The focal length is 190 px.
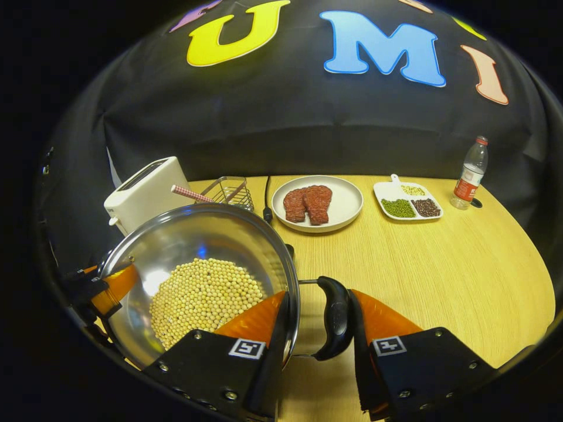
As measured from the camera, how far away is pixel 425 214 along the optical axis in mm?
335

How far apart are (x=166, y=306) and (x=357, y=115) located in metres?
0.597

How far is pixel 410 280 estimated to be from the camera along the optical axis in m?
0.236

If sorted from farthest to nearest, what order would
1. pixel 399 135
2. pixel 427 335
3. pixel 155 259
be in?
pixel 399 135, pixel 155 259, pixel 427 335

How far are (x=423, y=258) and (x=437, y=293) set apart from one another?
3.33 inches

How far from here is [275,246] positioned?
0.172m

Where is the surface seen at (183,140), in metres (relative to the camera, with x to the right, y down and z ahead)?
(-0.350, -0.272, 0.554)

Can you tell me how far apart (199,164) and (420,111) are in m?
0.725

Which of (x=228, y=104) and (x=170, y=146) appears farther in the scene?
(x=170, y=146)

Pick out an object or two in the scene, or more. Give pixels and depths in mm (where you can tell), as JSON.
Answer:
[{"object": "toaster", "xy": [143, 191]}, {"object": "table", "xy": [454, 275], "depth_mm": 209}]

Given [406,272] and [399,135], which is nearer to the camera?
[406,272]

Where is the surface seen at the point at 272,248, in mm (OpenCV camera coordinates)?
(-9, 40, 177)

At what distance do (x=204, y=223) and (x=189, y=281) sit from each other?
0.092 metres

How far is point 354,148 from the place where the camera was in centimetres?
48.0

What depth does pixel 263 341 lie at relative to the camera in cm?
7.4

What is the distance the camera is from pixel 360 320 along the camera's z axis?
85mm

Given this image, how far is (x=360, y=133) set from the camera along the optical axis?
447mm

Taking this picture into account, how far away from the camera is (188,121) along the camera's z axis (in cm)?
51.0
